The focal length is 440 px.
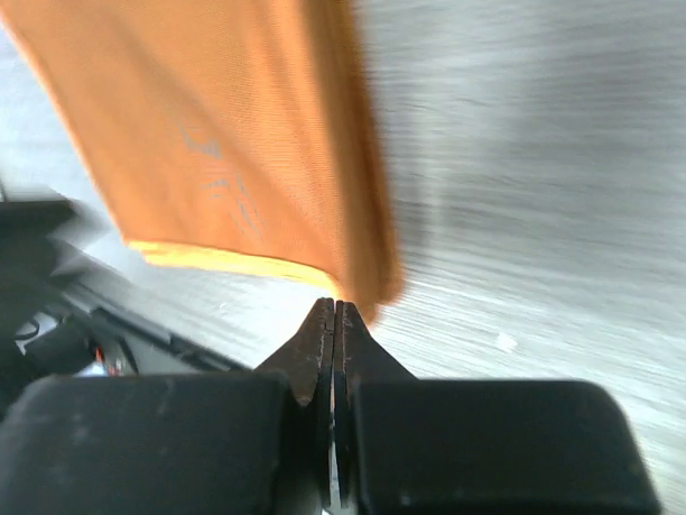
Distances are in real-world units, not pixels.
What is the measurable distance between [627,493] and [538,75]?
11.4 centimetres

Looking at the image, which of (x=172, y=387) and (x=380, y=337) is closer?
(x=172, y=387)

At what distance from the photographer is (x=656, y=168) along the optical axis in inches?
4.42

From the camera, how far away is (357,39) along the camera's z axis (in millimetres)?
142

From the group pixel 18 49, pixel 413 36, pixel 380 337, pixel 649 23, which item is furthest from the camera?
pixel 18 49

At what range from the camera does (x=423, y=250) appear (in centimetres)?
17.2

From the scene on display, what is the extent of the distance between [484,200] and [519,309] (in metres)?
0.044

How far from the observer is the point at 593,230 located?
0.425ft

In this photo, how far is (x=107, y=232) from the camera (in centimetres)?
35.7

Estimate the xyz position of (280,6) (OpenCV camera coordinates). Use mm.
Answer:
(-22, -87, 151)

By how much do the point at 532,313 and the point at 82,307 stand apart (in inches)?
20.32

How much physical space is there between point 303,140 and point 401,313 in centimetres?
8.6

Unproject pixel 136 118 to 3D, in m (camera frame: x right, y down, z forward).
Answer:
(-0.115, -0.077, 0.242)

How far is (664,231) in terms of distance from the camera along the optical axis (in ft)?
0.389

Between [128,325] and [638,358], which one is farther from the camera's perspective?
[128,325]

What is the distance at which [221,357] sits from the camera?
35.5cm

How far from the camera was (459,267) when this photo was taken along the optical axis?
0.166 meters

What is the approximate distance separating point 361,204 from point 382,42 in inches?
2.36

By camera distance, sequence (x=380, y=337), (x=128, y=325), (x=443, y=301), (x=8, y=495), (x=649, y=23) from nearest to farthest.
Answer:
(x=8, y=495) → (x=649, y=23) → (x=443, y=301) → (x=380, y=337) → (x=128, y=325)

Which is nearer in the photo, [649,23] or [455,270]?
[649,23]

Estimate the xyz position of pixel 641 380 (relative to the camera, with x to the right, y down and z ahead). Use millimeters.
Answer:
(100, 41, 145)

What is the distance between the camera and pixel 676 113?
0.104m

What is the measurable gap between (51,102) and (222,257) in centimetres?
16.7
